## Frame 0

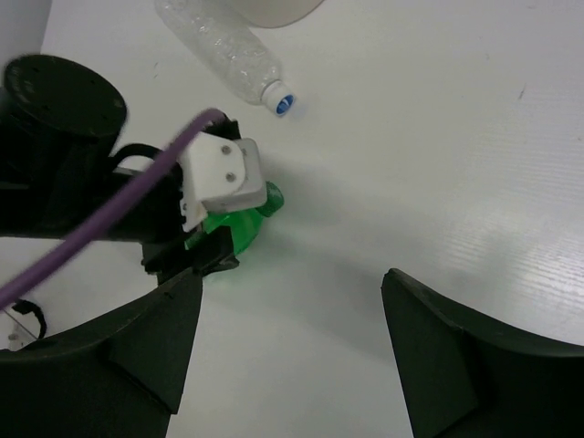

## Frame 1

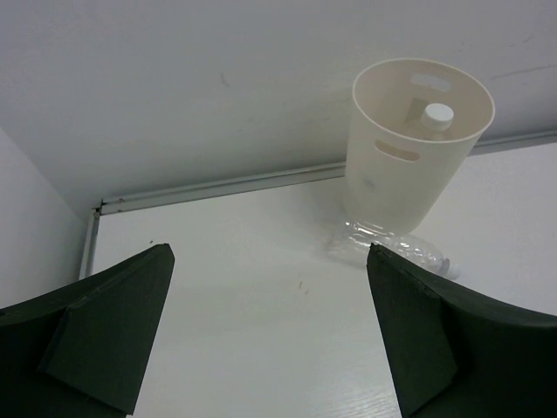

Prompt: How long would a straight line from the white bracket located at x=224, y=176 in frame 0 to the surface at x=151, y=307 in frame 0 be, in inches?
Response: roughly 5.4 inches

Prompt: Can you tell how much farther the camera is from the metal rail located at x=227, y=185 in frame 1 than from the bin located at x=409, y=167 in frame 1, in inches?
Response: Looks like 10.3 inches.

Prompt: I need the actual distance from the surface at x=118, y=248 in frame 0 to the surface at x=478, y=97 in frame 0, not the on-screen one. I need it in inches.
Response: Around 19.4 inches.

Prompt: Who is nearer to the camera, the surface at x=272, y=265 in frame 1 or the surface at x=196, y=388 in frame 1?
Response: The surface at x=196, y=388 in frame 1 is closer.

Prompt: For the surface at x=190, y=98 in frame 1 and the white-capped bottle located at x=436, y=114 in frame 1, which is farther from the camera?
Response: The surface at x=190, y=98 in frame 1 lies farther out.

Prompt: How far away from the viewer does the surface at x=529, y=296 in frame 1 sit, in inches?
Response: 21.4 inches.

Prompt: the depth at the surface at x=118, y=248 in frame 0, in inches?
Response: Depth: 20.6 inches.

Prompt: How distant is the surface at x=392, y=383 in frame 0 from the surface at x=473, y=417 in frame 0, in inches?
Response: Around 10.7 inches, point to point.

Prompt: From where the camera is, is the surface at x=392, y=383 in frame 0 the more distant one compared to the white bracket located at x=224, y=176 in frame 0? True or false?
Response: True

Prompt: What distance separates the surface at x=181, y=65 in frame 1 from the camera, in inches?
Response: It's about 21.4 inches away.

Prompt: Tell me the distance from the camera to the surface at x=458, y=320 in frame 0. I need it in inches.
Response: 3.5 inches or so.

